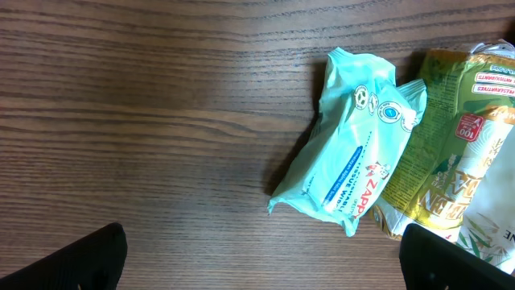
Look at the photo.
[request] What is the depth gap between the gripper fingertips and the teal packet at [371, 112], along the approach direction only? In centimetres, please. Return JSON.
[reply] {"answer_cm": 8.2}
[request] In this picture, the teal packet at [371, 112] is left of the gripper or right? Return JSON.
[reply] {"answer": "right"}
